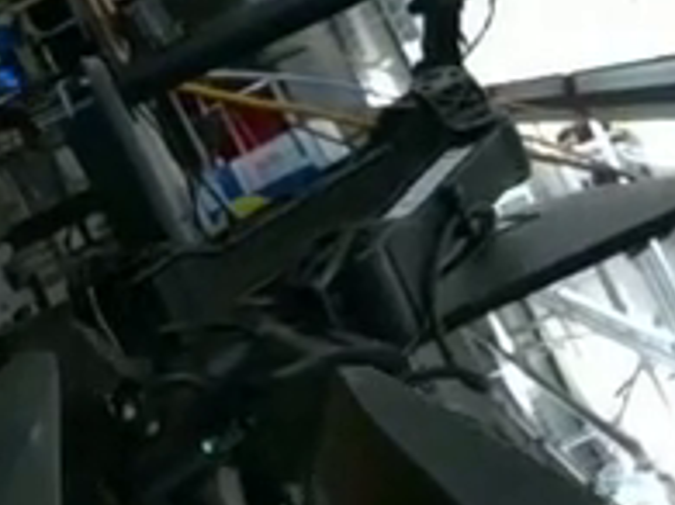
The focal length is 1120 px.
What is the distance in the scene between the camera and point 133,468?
593mm

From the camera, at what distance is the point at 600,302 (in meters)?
4.837

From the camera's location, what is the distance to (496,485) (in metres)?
0.084

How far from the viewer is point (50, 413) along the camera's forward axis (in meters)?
0.091

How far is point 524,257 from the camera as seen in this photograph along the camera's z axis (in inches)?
48.50
